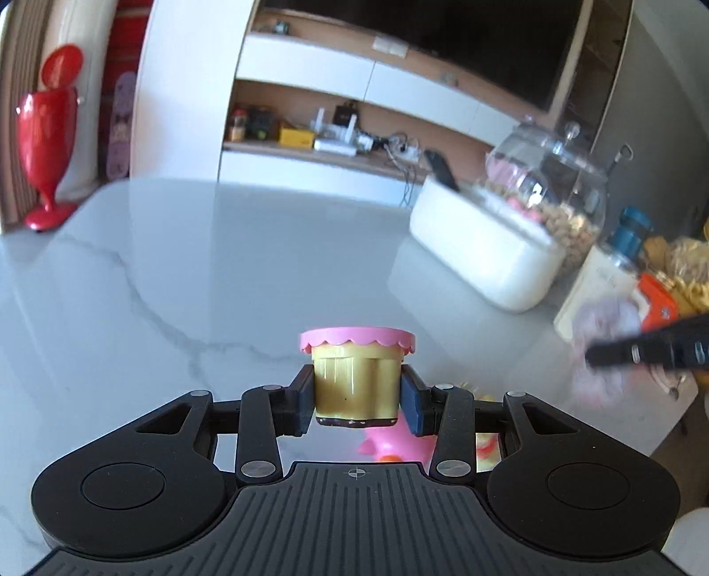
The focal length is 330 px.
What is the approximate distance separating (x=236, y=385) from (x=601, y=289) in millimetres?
404

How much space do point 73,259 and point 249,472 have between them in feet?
1.083

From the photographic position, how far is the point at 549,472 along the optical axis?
0.053 m

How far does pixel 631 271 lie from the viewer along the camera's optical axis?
0.982ft

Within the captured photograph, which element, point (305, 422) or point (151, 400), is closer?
point (305, 422)

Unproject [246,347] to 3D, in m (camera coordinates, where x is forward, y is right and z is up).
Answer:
(0.240, -0.083, -0.042)

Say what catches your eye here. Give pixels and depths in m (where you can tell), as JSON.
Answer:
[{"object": "white box", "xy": [483, 257], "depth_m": 0.383}, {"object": "glass jar", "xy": [554, 191]}, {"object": "yellow cup", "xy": [357, 386], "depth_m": 0.119}, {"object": "grey marble bench", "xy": [222, 275]}, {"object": "pink toy", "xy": [395, 448]}]

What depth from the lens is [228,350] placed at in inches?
9.14

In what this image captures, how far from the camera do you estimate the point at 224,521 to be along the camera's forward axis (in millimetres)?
44

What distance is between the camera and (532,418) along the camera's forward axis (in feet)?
0.264

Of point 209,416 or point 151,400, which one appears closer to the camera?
point 209,416

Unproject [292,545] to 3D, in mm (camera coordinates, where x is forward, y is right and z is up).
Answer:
(40, -10, -40)

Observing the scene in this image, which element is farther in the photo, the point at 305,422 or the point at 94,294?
the point at 94,294

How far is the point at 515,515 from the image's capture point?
0.143 feet

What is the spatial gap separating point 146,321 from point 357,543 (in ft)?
0.811

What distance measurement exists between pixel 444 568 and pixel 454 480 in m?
0.024

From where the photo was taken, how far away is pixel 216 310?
25.9cm

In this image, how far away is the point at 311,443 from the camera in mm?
194
